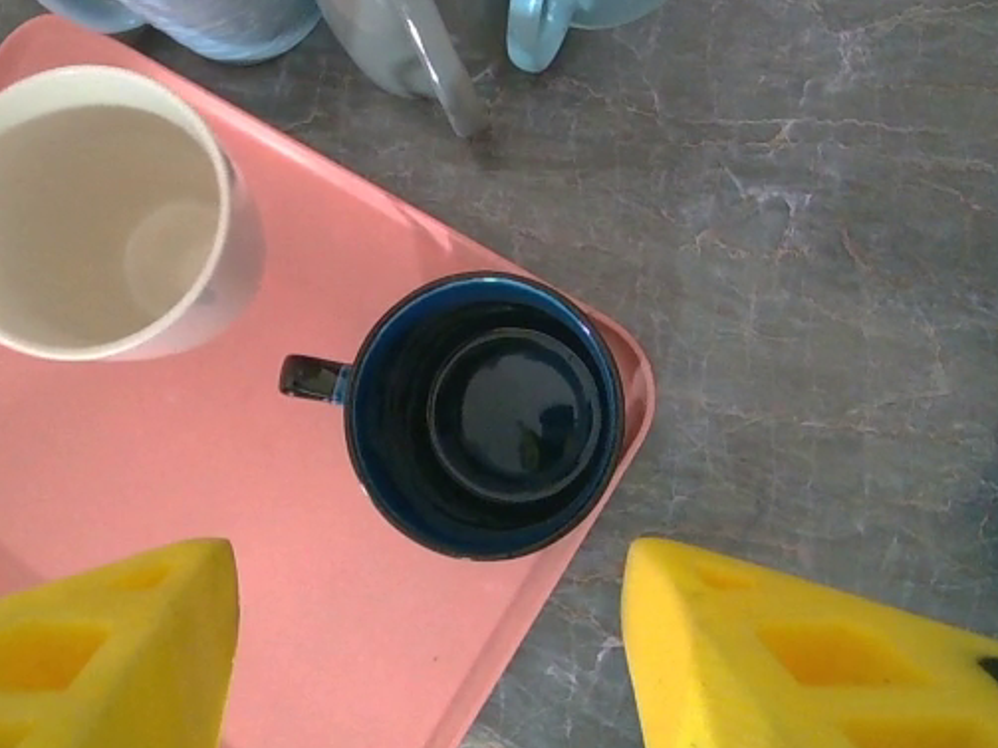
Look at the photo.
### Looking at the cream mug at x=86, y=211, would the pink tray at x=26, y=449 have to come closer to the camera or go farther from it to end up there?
Closer

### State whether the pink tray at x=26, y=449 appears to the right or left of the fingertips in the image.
Left

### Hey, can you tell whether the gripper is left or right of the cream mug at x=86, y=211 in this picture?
Right

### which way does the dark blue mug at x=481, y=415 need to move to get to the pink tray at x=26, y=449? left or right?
Left

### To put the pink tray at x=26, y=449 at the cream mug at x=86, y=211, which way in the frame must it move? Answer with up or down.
Up

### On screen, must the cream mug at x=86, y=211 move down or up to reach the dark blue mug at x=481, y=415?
Down

